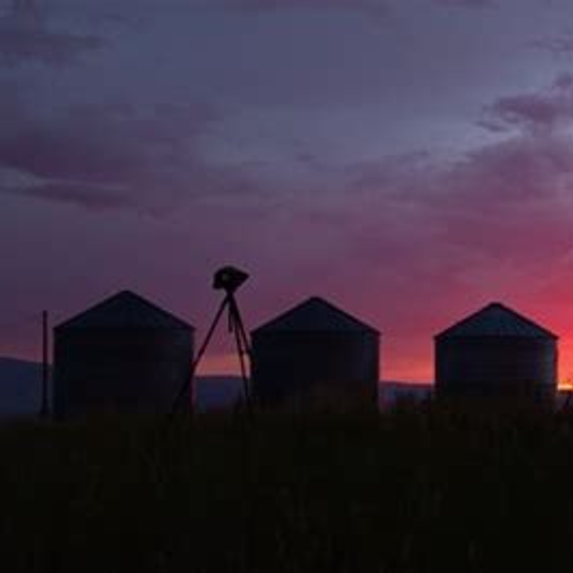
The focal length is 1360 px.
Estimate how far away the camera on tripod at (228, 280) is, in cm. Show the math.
Opposite edges: (212, 278), (248, 278)
True span: about 33.6 cm
Span in pixels = 248 - 212 = 36 px
Distance from the camera = focal length * true span / span in pixels = 1360 * 33.6 / 36 = 1269.3 cm
